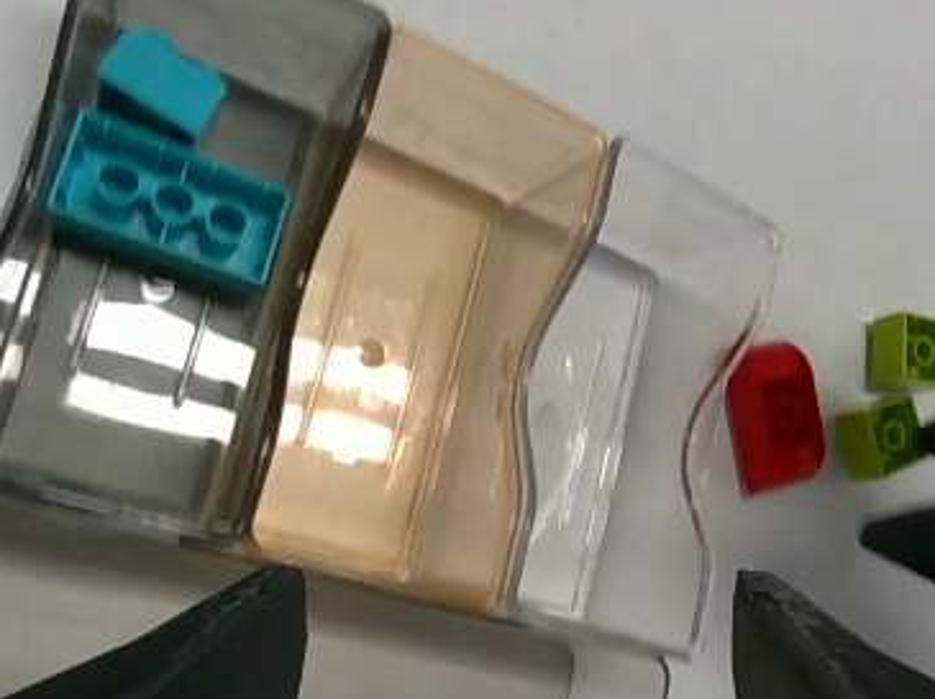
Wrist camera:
Q: If I drag the binned red lego located at column 777, row 423 straight away from the cyan lego located at column 167, row 211, which way does it move in the image, left or right?
[a] right
[b] left
A: a
Q: Is the binned red lego located at column 777, row 423 closest to the right or left edge of the photo?
[a] left
[b] right
A: b
Q: If this photo were rotated 180 degrees, would the cyan lego located at column 167, row 211 end up right of centre?
[a] yes
[b] no
A: a
